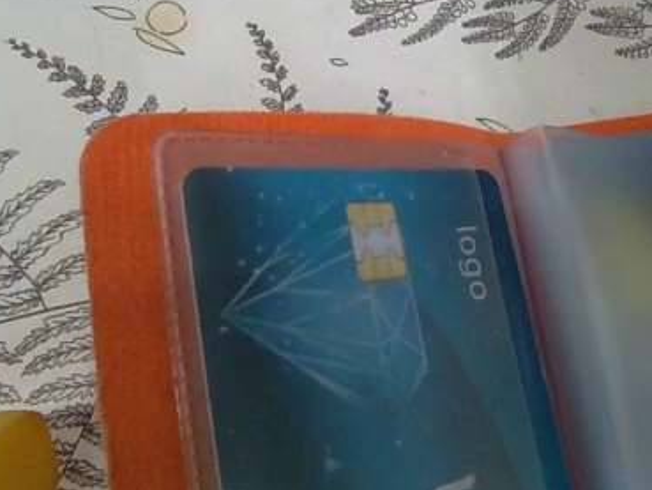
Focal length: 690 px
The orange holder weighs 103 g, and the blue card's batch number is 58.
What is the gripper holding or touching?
The gripper doesn't appear to be holding or touching anything in view.

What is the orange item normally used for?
Holding and protecting cards

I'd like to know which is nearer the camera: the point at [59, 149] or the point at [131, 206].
the point at [131, 206]

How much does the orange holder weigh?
103 g

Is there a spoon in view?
No, there isn't.

